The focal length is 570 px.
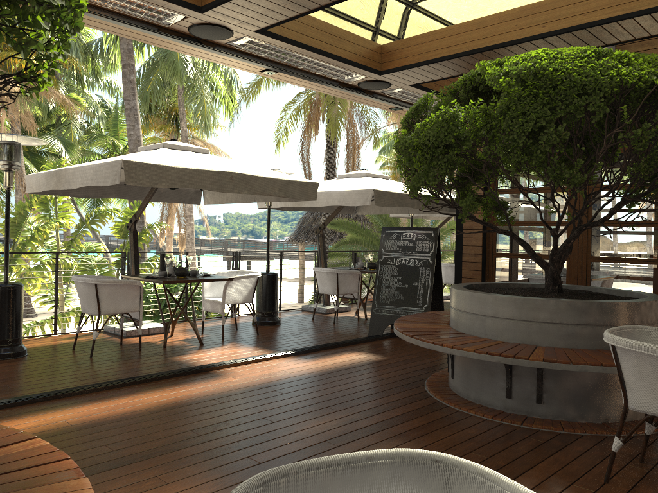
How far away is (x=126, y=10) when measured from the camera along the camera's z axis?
4454 mm

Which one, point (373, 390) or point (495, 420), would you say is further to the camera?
point (373, 390)

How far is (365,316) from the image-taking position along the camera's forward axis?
8638 mm

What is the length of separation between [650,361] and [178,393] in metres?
3.26

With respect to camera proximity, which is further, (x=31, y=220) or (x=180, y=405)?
(x=31, y=220)

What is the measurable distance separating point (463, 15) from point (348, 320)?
4471 mm

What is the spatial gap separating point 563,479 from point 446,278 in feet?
25.7

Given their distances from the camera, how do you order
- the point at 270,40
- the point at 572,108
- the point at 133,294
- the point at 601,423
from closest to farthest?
the point at 572,108
the point at 601,423
the point at 270,40
the point at 133,294

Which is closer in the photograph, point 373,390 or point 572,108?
point 572,108

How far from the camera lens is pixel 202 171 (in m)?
5.46

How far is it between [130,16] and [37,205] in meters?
9.59

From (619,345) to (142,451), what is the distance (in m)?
2.65

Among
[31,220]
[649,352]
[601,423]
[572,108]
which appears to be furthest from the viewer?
[31,220]

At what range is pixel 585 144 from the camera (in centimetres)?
536

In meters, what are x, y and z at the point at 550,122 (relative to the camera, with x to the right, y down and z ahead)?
(1.33, -0.68, 3.43)

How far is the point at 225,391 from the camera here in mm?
4533

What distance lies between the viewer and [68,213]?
42.2 feet

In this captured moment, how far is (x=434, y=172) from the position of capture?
3.91m

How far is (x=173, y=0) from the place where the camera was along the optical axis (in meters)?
4.24

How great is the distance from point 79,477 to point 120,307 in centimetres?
434

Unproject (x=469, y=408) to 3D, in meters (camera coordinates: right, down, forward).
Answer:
(1.02, 1.26, 4.15)

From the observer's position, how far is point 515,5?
6.33 metres

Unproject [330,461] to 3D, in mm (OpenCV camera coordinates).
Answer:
(3, 478, 1202)
